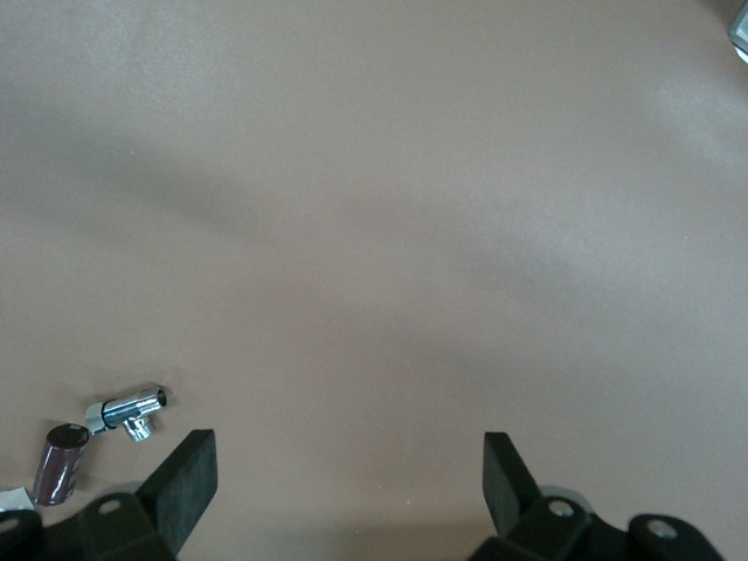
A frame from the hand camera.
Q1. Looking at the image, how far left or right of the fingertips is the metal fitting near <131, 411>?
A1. Around 18.7 centimeters left.

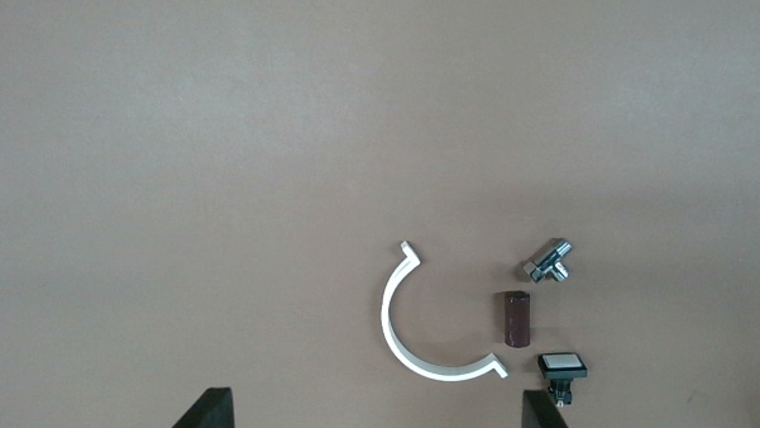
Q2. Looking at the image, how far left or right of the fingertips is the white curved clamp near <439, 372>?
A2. Around 4.6 centimeters right.

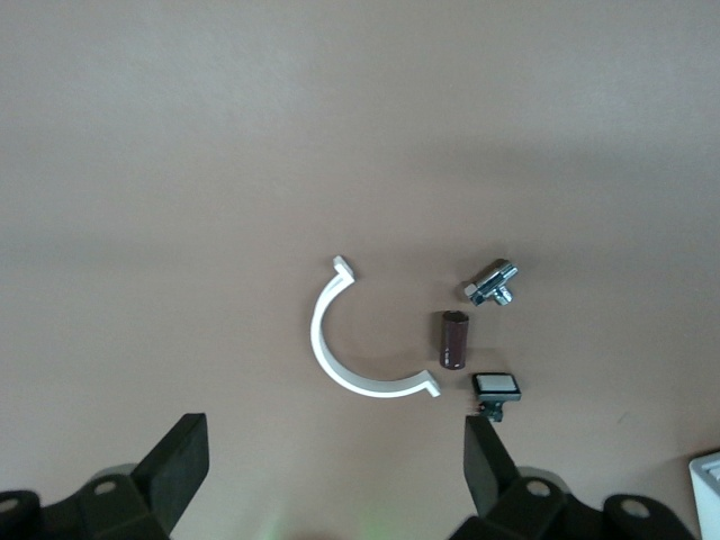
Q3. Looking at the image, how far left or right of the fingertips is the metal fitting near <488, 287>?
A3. Around 14.3 centimeters right.

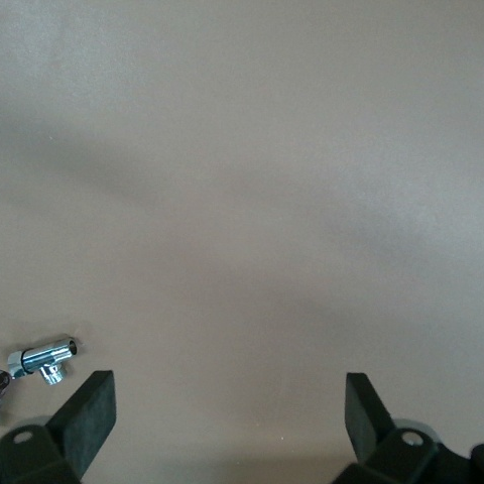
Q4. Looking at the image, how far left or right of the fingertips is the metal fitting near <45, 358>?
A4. Around 18.5 centimeters left.

